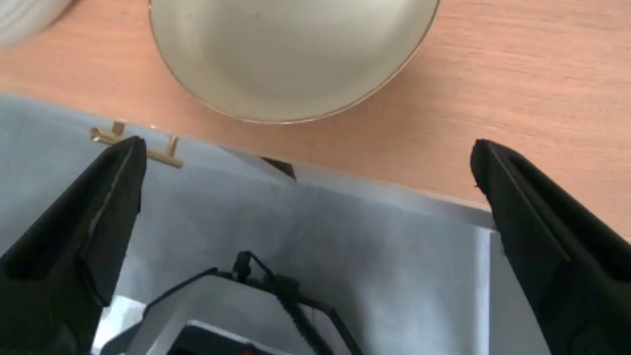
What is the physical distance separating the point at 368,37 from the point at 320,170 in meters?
0.078

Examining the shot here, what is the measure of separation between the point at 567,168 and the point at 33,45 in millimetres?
321

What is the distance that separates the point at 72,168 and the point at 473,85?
0.814 meters

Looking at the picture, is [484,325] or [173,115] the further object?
[484,325]

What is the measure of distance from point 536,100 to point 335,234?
76.6 centimetres

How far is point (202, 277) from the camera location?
2.674ft

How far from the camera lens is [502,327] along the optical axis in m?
0.742

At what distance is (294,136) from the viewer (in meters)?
0.234

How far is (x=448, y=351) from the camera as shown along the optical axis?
3.046 feet

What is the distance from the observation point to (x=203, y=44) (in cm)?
25.0

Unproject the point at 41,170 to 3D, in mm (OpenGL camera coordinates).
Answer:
(-493, 11, -745)

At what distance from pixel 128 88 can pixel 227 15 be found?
0.245 feet

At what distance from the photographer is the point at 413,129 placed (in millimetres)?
226

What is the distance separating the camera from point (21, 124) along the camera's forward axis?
2.230 feet

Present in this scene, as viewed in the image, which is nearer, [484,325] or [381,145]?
[381,145]

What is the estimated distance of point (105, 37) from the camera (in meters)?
0.263

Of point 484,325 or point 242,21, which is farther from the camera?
point 484,325

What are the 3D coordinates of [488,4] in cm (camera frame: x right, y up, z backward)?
(9.0, 9.1, -23.2)

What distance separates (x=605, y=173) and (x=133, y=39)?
265 millimetres

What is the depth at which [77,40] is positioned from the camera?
0.873 feet

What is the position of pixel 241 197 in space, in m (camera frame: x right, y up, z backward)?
(-0.174, -0.046, -1.005)
